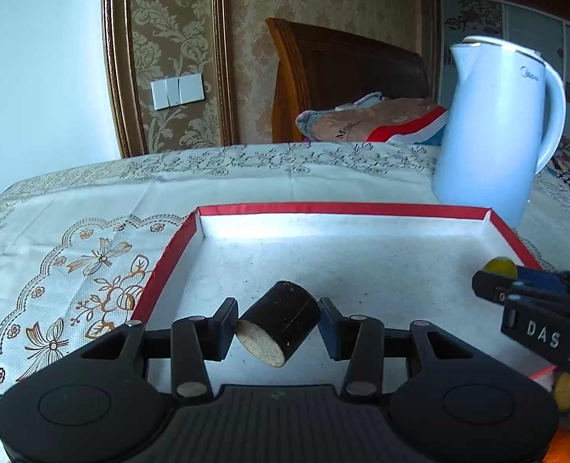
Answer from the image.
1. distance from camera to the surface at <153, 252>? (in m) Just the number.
0.266
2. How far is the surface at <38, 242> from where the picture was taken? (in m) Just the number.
0.278
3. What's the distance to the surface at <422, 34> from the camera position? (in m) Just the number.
1.978
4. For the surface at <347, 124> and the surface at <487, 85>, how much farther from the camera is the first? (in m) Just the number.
0.741
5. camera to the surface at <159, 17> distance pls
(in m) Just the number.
0.616
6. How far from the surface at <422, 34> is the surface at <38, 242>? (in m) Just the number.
2.960
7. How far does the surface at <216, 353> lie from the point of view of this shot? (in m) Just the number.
0.101
